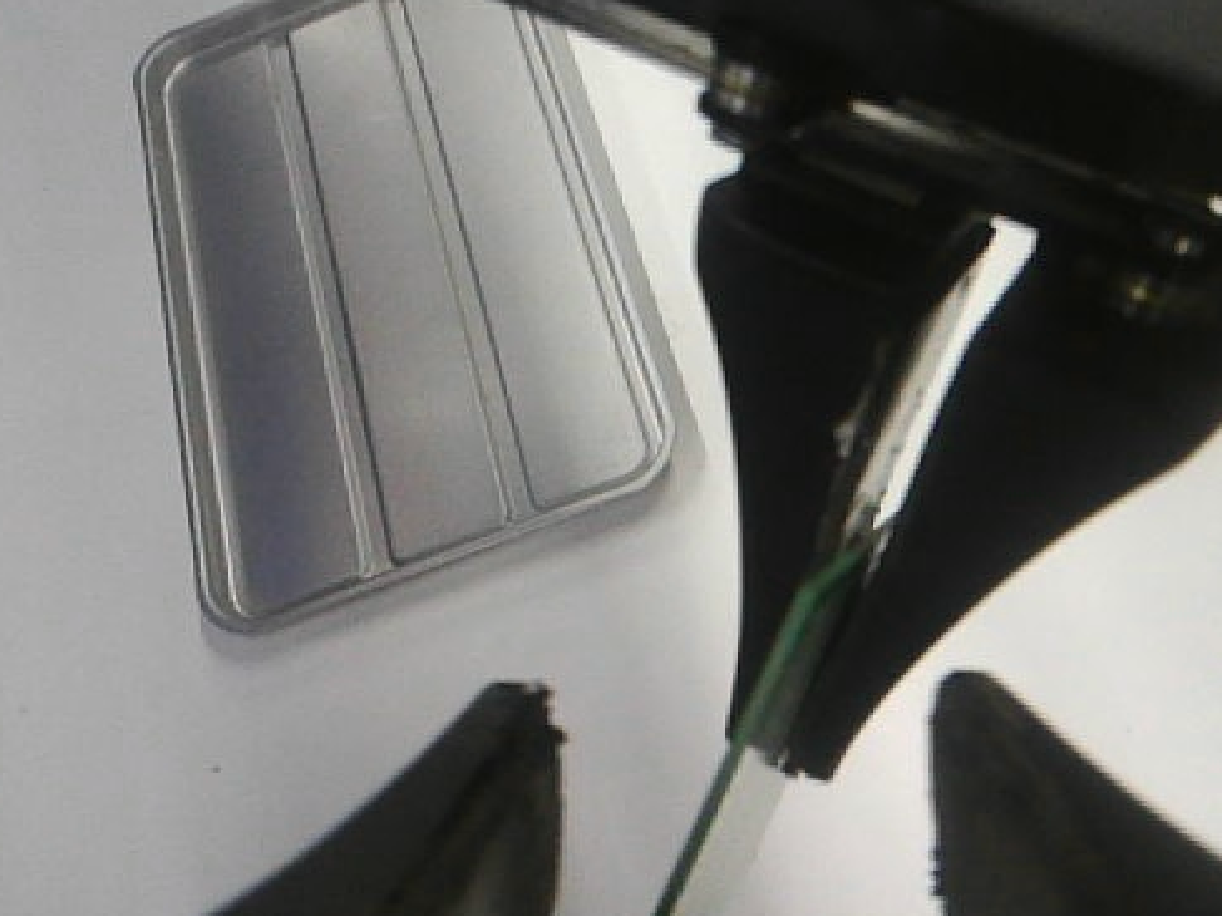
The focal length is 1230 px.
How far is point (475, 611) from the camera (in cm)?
34.7
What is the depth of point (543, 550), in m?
0.350
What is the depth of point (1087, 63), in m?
0.085
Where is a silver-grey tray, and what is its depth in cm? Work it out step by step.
Pixel: (405, 287)
Opposite edges: (169, 342), (615, 197)
Apparent span = √((615 − 169)² + (342 − 197)²) = 469 px
Physical span ≈ 14.9 cm
Depth = focal length × physical span / apparent span = 1230 × 14.9 / 469 = 39.1 cm
